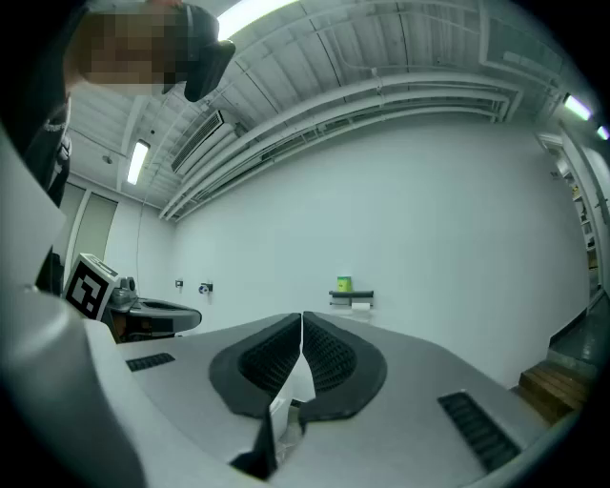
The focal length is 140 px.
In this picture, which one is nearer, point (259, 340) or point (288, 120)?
point (259, 340)

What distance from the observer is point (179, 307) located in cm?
18.5

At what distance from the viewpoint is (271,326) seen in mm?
82

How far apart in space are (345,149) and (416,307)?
1.545 m

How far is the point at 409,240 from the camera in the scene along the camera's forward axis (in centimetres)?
88.8

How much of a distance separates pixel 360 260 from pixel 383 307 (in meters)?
0.369

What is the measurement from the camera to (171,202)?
234.9cm

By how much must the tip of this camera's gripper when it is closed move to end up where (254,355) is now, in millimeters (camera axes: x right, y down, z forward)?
(-16, 2, -50)

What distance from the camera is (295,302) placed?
117.1cm

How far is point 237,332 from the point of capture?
0.073m

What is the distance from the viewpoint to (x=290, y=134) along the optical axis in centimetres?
129.8

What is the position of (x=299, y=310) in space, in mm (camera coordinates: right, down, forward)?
(-31, 578, 1138)

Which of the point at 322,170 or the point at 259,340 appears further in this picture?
the point at 322,170

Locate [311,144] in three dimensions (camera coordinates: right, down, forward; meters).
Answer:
(0.086, -1.073, 1.413)

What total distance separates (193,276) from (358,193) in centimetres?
284.2

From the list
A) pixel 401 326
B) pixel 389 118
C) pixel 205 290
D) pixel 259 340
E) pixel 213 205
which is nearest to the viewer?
pixel 259 340

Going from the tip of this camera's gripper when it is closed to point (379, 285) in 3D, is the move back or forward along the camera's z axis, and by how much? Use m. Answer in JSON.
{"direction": "forward", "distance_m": 0.806}

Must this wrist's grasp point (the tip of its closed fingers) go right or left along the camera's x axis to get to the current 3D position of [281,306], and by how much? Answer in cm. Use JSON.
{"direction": "left", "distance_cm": 18.9}

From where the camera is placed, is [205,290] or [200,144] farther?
[205,290]

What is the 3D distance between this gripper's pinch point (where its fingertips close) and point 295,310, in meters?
1.175

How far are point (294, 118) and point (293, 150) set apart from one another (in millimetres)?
361

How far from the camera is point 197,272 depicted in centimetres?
210.3

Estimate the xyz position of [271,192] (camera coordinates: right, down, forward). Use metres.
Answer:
(-0.388, -0.595, 1.657)

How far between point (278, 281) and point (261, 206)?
0.921 m

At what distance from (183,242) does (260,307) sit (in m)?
2.787

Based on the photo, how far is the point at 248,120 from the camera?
1361 mm

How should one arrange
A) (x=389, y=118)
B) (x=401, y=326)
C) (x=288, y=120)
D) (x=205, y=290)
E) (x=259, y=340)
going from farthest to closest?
(x=205, y=290)
(x=288, y=120)
(x=389, y=118)
(x=401, y=326)
(x=259, y=340)
